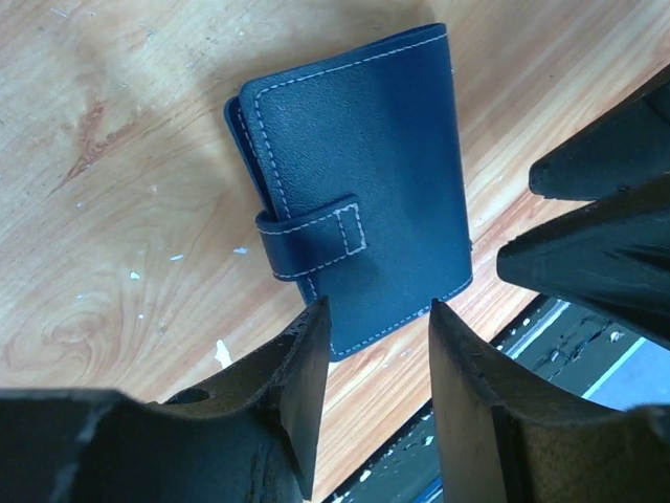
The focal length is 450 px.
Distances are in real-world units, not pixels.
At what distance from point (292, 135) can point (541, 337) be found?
214 mm

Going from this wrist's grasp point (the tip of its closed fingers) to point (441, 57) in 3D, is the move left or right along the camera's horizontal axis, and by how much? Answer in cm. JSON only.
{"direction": "right", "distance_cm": 1.9}

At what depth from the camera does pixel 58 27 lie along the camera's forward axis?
0.121 m

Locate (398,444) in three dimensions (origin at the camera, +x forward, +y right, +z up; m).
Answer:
(0.257, 0.037, -0.112)

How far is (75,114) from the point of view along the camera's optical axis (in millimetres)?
130

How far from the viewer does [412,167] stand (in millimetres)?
152

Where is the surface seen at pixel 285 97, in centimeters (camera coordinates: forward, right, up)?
(12.7, -1.3, 4.2)

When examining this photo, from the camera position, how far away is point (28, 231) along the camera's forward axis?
0.455 ft

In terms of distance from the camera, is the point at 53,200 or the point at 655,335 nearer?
the point at 655,335

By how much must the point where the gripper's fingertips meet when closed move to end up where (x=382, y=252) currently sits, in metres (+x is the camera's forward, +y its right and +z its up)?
(0.014, 0.002, 0.019)

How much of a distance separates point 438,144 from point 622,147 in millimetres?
60

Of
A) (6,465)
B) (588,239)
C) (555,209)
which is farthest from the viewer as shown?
(555,209)

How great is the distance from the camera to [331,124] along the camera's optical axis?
13.5 centimetres

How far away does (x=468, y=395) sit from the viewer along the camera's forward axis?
0.260ft

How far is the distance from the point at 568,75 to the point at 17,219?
0.684 feet

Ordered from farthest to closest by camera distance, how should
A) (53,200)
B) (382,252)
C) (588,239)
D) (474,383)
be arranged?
(382,252)
(53,200)
(588,239)
(474,383)

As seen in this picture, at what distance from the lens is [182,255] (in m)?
0.159

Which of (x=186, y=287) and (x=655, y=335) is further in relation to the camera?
(x=186, y=287)

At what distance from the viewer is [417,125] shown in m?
0.147

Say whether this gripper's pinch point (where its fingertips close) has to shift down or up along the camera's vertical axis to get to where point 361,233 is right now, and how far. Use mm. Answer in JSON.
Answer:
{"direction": "up", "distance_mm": 25}

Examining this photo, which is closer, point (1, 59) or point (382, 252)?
point (1, 59)

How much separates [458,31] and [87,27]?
11.6 centimetres

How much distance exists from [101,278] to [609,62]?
22.4cm

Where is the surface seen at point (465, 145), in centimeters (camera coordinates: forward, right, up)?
(18.3, 5.4, 4.4)

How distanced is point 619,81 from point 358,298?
16.2 cm

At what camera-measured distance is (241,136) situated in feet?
0.431

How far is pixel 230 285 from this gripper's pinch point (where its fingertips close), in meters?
0.058
